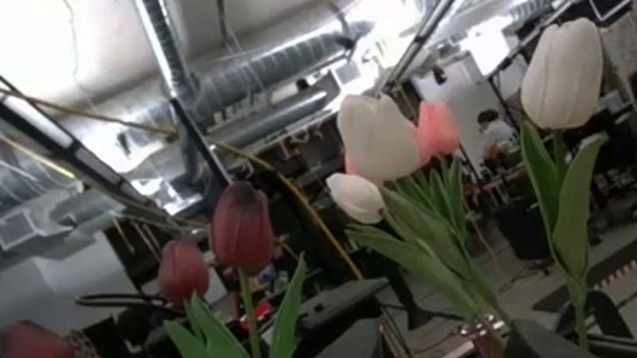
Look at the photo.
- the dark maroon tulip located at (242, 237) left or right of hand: left
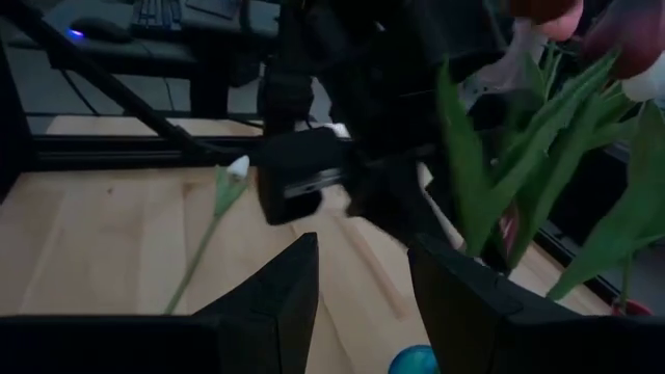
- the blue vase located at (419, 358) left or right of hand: right
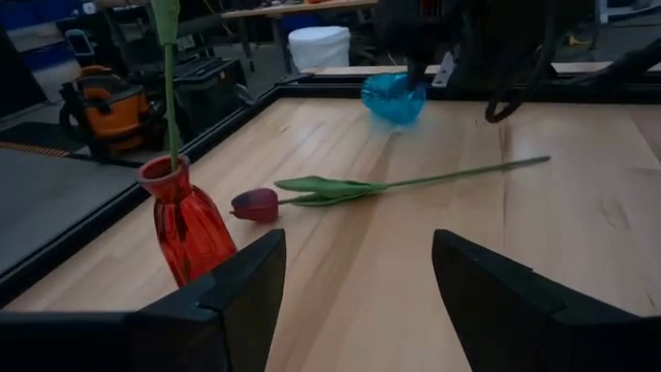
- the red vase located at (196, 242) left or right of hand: left
